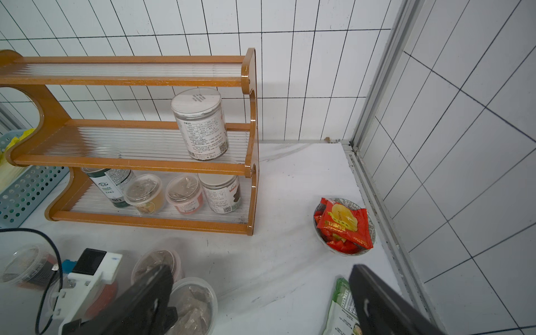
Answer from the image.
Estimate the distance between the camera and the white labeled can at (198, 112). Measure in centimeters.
29.3 centimetres
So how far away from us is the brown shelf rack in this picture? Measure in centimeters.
42.0 centimetres
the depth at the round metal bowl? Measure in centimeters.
41.3 centimetres
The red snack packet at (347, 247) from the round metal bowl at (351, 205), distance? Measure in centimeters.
8.8 centimetres
